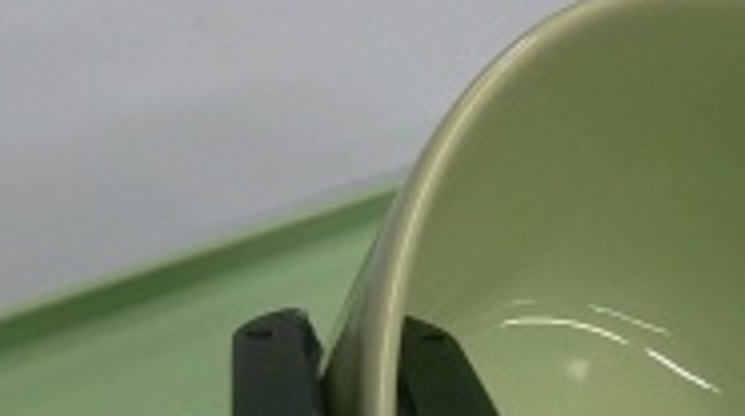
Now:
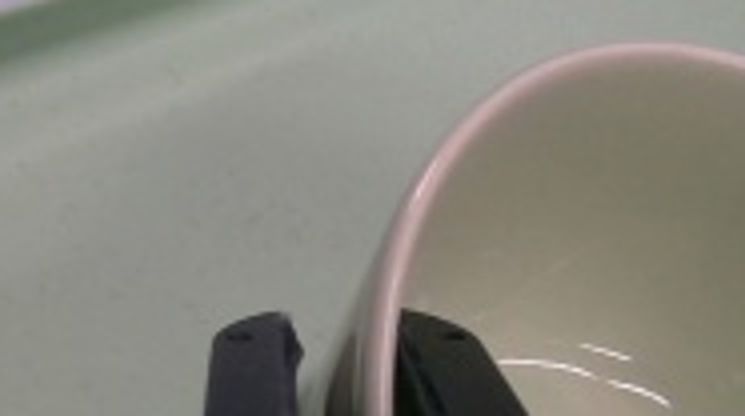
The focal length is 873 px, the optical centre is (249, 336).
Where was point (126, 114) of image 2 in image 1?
hidden
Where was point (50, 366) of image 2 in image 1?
hidden
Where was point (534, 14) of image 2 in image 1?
hidden
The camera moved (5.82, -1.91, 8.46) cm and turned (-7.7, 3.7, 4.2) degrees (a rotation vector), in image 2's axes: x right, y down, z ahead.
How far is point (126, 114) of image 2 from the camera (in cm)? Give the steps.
Same point in image 1: hidden, so can't triangulate
Depth: about 15.6 cm
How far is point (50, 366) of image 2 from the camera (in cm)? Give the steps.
Same point in image 1: hidden, so can't triangulate
Depth: about 13.3 cm
